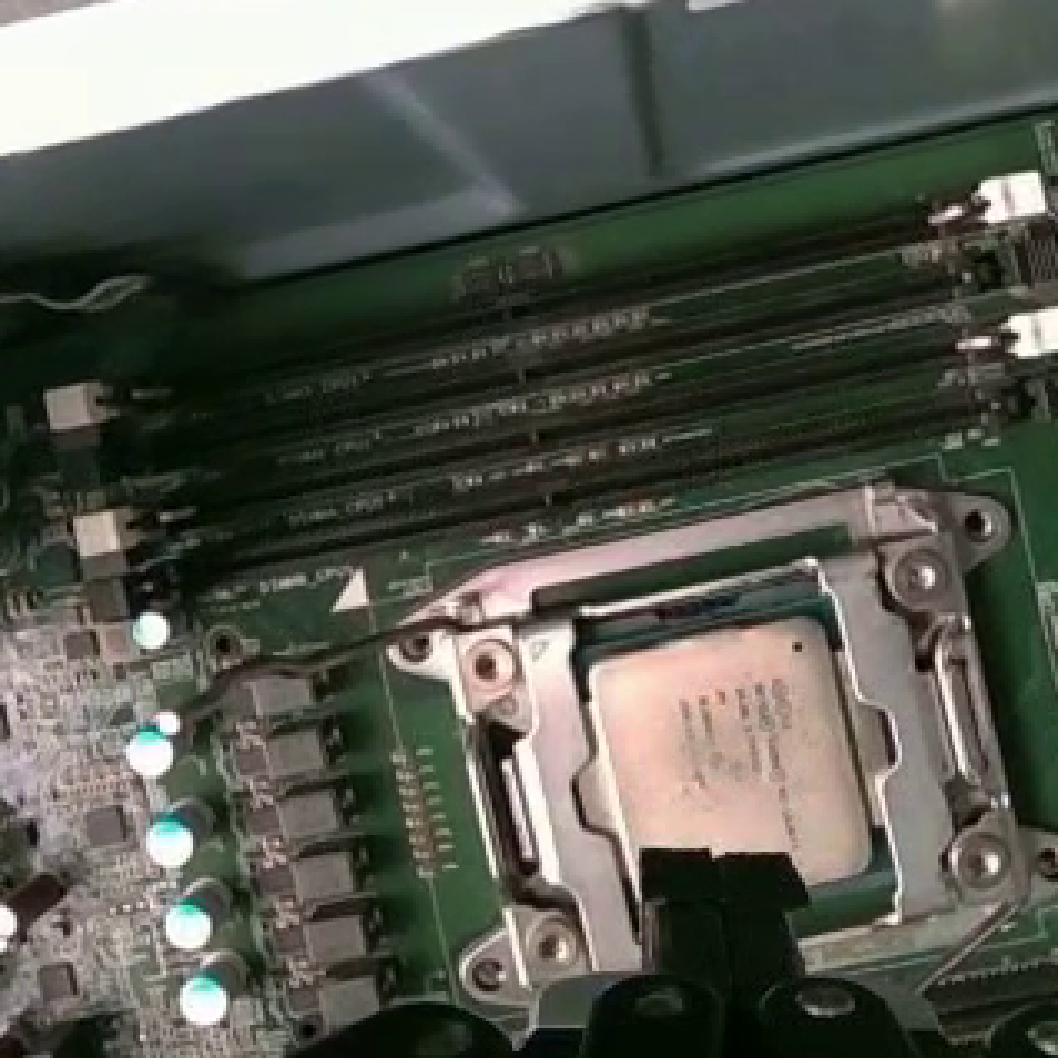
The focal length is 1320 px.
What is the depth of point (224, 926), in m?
0.217
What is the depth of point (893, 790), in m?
0.205
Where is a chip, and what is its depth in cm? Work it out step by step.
Pixel: (726, 740)
Opposite edges: (611, 792), (848, 740)
Apparent span = √((848 − 611)² + (792 − 740)²) = 243 px
Physical span ≈ 3.8 cm
Distance from the camera = focal length × physical span / apparent span = 1320 × 3.8 / 243 = 20.6 cm
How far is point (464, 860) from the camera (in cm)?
21.7
